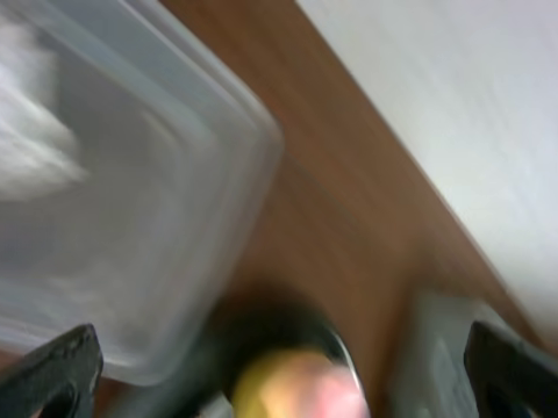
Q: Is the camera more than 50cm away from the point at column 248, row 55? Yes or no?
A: no
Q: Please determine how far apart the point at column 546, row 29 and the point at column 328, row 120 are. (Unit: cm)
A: 22
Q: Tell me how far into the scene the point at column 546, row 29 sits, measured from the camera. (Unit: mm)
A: 327
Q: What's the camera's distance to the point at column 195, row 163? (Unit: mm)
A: 340
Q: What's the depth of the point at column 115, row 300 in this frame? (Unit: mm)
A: 297
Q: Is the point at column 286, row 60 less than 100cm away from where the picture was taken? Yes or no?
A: yes
